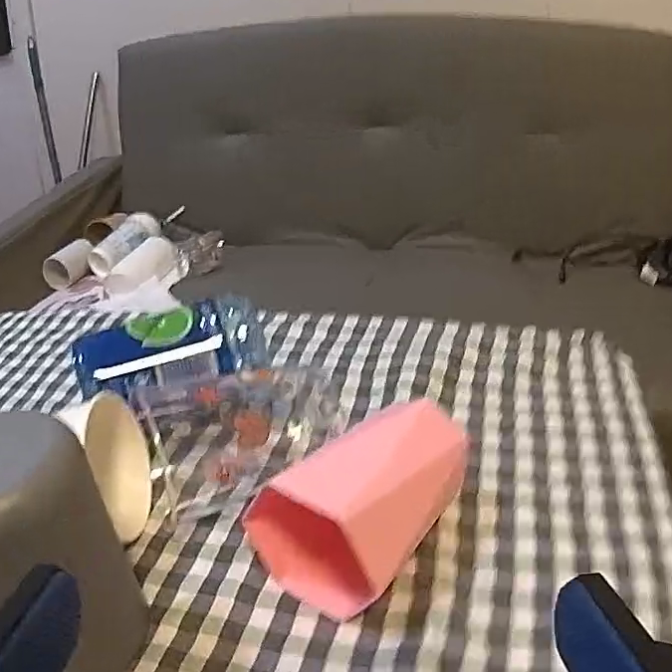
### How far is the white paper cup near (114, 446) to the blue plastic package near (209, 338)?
approximately 0.082 metres

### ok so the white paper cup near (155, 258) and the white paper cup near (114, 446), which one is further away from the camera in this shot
the white paper cup near (155, 258)

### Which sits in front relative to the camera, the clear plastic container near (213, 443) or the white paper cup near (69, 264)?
the clear plastic container

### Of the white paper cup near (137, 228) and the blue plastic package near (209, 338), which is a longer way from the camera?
the white paper cup

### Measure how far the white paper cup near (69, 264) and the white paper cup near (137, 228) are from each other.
approximately 0.154 metres

